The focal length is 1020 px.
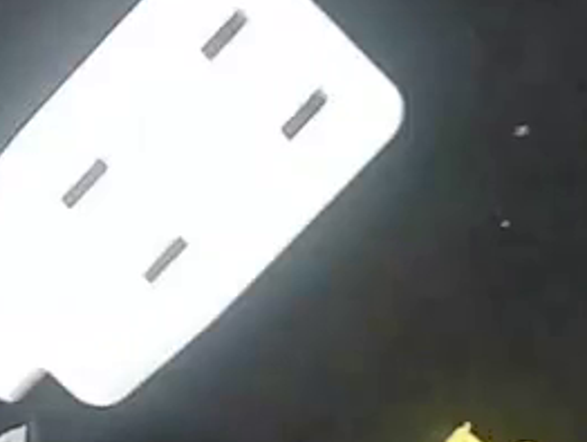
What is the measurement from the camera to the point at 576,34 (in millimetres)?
144

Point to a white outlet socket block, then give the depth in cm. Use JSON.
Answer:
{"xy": [166, 164], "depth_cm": 11.9}

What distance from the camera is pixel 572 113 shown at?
0.14 meters

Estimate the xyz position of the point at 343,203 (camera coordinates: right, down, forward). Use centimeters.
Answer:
(0.7, -0.2, 13.9)

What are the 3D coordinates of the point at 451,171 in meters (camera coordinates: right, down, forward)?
(0.021, -0.006, 0.141)

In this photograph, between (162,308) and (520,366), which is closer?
(162,308)

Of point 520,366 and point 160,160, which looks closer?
point 160,160

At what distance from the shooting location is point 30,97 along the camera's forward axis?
0.13 meters

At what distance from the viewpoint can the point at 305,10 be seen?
0.394 feet

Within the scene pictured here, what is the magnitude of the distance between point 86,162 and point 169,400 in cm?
3.5

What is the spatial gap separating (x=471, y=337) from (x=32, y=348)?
0.06 meters

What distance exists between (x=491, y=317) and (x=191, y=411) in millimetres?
42

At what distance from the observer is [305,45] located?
0.394 ft

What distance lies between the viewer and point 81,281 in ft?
0.39

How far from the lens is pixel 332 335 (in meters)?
0.14

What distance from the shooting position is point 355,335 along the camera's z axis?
0.14 meters

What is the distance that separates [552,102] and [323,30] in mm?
38
